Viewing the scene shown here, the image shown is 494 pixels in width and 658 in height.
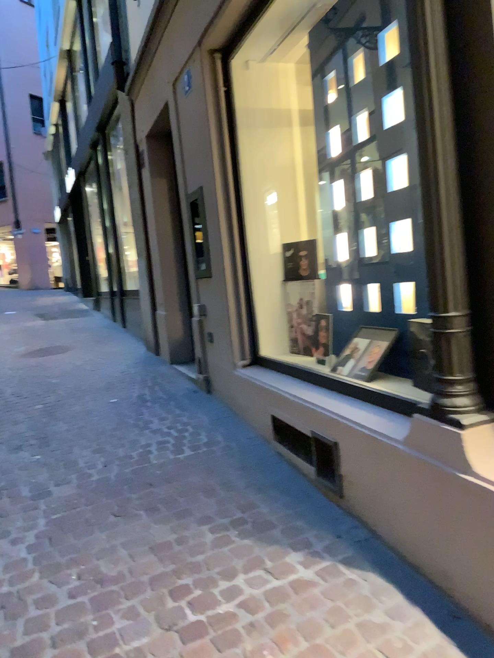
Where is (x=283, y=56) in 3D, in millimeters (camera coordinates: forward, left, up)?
(3543, -240, 1717)

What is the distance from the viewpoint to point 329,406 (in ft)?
8.05

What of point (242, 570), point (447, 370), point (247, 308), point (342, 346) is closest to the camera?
point (447, 370)

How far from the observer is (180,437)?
11.3ft

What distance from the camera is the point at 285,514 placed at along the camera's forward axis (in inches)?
93.7

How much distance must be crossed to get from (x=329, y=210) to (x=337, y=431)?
1.33 meters

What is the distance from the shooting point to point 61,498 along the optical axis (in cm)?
276

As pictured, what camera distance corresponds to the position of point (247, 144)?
11.9 ft

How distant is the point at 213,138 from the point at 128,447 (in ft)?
6.76

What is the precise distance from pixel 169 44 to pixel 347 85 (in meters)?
2.06

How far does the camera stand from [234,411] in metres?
3.77

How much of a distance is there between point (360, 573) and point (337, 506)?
47 centimetres

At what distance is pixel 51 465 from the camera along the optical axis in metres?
3.20

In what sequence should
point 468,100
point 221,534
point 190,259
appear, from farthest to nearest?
point 190,259 → point 221,534 → point 468,100

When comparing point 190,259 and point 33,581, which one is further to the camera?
point 190,259

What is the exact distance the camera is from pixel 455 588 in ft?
5.53

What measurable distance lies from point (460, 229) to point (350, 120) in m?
1.41

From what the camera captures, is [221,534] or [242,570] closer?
[242,570]

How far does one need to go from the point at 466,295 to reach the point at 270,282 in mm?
2095

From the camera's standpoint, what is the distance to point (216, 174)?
365 centimetres

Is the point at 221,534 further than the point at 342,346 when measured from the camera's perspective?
No

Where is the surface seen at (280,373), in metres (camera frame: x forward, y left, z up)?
(3.22, -0.20, -0.30)

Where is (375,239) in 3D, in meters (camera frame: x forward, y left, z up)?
(2.71, -0.64, 0.41)
